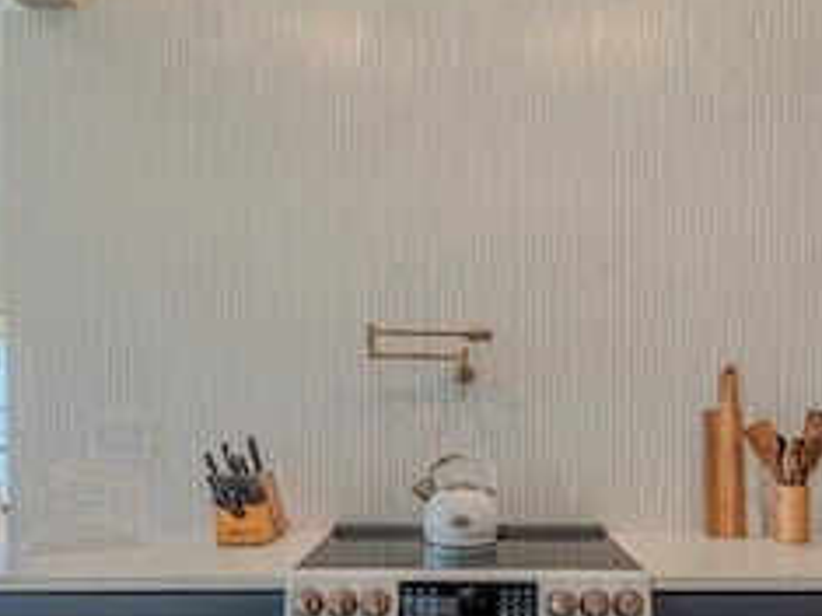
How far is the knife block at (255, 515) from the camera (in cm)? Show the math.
Edge pixels: (213, 528), (285, 506)
Actual size ≈ 18.4 cm
Size in the image = √((285 - 213)² + (528 - 506)²) = 75 px
Focal length ≈ 1070 px
Distance = focal length × actual size / size in the image = 1070 × 18.4 / 75 = 262.5 cm
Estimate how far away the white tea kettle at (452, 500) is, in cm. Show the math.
Edge pixels: (457, 452), (457, 549)
Actual size ≈ 21.8 cm
Size in the image = 549 - 452 = 97 px
Distance = focal length × actual size / size in the image = 1070 × 21.8 / 97 = 240.5 cm
